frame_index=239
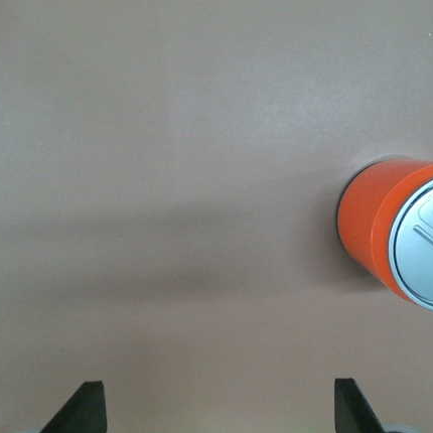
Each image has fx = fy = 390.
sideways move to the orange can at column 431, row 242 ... 22.1 centimeters to the right
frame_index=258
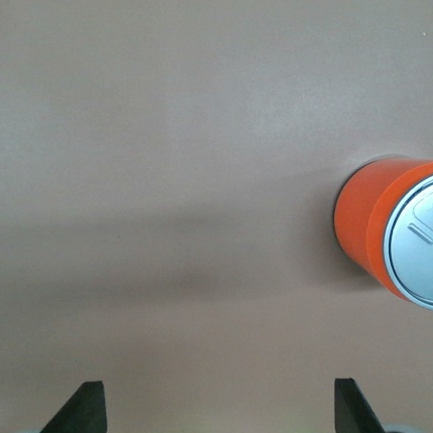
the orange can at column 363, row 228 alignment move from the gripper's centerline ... 16.2 centimeters to the right and 4.1 centimeters up
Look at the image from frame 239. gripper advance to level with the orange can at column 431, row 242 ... 27.4 centimeters
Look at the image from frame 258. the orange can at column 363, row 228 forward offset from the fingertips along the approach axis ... 33.2 centimeters
